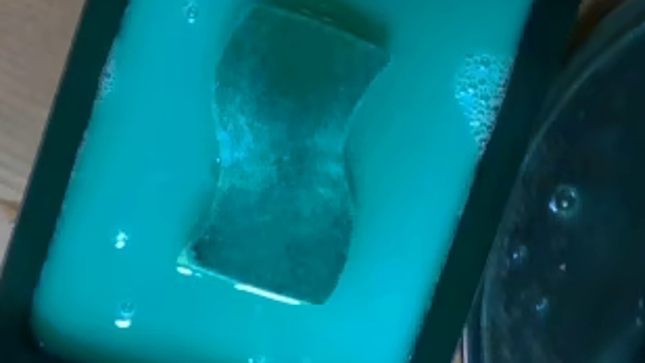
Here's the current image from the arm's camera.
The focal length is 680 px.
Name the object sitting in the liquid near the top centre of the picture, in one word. Sponge
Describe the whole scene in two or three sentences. A dark rectangular tray holds cloudy turquoise liquid with a few bubbles, and a dark teal, hourglass-shaped sponge sits in it. To the right is part of a dark, rounded object with bubbles or droplets on it. A bit of a light brown surface shows at the left.
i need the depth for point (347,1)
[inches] 12.1 in
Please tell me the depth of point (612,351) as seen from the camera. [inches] 12.9 in
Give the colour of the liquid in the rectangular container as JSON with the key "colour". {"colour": "turquoise"}
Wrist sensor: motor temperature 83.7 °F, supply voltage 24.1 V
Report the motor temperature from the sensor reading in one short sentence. The motor temperature is 83.7 °F.
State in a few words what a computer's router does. Directs data between networks
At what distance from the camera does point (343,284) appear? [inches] 12.2 in
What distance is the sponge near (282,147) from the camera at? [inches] 11.2 in
